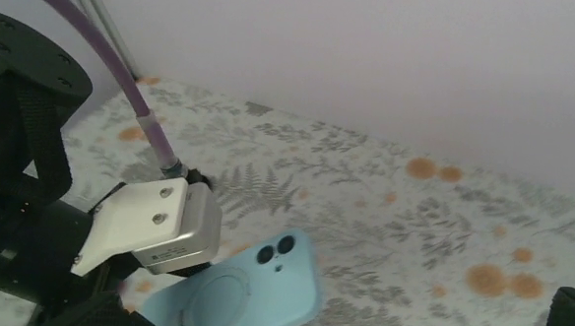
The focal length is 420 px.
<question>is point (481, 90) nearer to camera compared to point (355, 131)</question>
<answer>yep</answer>
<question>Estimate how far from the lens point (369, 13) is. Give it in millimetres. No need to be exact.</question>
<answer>Maybe 490 mm.</answer>
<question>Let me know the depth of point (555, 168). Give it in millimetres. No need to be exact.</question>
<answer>Around 476 mm.</answer>
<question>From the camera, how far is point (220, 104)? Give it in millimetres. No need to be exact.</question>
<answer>Somewhere near 770 mm.</answer>
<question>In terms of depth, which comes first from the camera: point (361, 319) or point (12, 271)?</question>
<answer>Pretty sure it's point (12, 271).</answer>
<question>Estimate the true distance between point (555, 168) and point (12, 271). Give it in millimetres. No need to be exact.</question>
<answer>I get 527 mm.</answer>
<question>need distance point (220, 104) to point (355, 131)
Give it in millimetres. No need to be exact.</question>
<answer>Approximately 262 mm.</answer>
